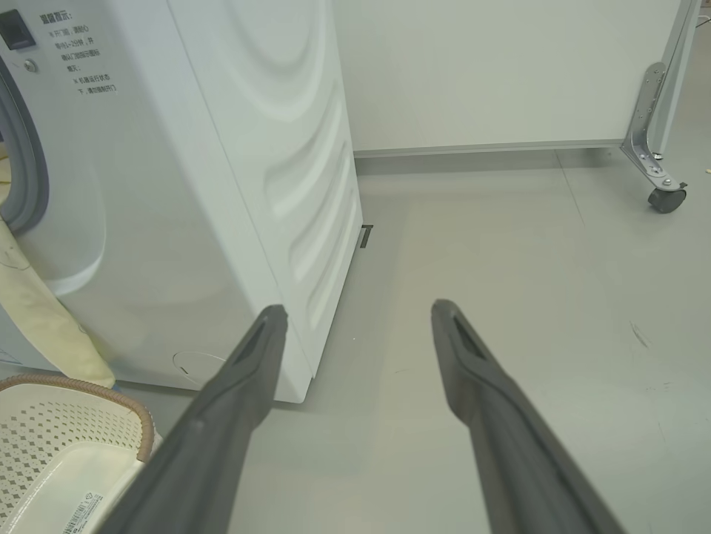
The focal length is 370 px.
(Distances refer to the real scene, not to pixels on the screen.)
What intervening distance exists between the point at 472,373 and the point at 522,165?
0.960 meters

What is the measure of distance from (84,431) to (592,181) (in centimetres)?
105.9

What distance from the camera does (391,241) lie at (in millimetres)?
766

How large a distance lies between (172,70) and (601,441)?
565mm

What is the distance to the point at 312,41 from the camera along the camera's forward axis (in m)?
0.451

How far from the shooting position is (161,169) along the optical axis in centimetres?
25.8

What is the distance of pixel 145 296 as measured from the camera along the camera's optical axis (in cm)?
37.6

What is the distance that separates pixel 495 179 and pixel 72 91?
84.7cm

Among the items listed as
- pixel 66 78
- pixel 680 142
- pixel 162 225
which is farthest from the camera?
pixel 680 142

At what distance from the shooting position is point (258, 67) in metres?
0.336

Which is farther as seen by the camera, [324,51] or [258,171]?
[324,51]

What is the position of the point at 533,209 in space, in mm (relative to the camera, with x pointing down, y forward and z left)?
(-123, 779, -384)

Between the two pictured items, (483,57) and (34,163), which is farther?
(483,57)

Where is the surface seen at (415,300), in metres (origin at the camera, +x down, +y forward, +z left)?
(0.060, 0.634, -0.104)

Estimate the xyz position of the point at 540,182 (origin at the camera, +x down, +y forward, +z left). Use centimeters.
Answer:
(-19.6, 84.9, -43.5)

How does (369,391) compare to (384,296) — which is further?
(384,296)

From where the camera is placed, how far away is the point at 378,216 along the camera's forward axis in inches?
32.97

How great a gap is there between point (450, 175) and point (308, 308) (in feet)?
2.006

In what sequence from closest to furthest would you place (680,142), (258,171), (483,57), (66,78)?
(66,78) → (258,171) → (483,57) → (680,142)

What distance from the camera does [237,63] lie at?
0.304m

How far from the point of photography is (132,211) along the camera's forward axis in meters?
0.293

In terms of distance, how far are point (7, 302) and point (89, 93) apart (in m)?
0.309

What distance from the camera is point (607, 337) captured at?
527 millimetres
